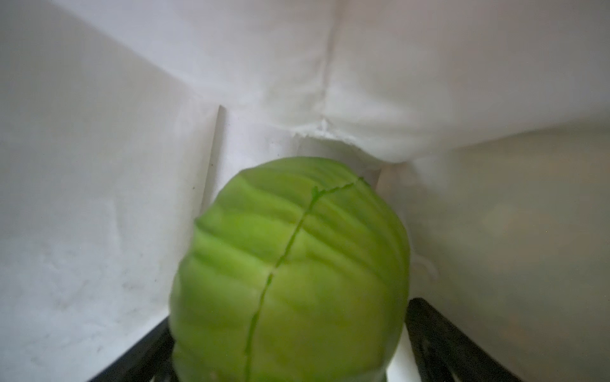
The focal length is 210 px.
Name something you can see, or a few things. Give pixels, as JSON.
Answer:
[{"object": "green cabbage", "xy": [290, 271]}]

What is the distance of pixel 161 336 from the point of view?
71mm

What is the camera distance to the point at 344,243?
2.66 inches

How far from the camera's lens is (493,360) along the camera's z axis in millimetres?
61

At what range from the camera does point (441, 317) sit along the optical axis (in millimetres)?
79

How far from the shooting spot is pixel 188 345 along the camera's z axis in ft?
0.208
